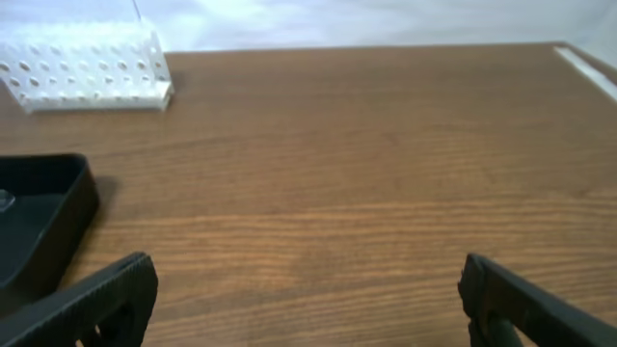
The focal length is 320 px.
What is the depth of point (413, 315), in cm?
21.7
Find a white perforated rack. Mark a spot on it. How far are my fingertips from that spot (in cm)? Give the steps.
Where the fingertips would meet: pixel (310, 270), depth ≈ 9.8 cm
White perforated rack: pixel (91, 66), depth ≈ 37.0 cm
Ahead = object depth − fingertip depth = 37.0 − 9.8 = 27.2 cm
Right of the fingertips ≈ -25.9 cm
Down from the fingertips ≈ -16.0 cm
Distance = √(ahead² + right² + down²) = √(27.2² + (-25.9)² + (-16.0)²) = 40.8 cm
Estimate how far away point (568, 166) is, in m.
0.336
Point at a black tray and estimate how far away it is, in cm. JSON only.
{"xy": [48, 181], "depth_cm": 28.4}
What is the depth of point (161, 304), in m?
0.221
